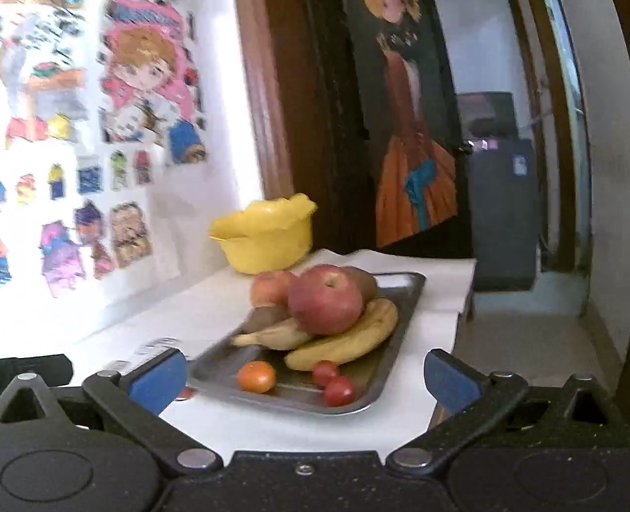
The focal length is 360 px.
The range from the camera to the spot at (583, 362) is 111.5 cm.
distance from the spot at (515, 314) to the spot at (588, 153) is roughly 85.7 cm
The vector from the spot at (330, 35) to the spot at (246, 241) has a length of 67.1 cm.
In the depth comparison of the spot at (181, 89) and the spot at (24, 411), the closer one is the spot at (24, 411).
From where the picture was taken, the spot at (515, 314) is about 162.0 cm away.
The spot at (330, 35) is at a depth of 89.4 cm.
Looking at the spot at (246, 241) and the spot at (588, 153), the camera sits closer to the spot at (246, 241).
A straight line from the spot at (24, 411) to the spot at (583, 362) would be 158.4 cm long.
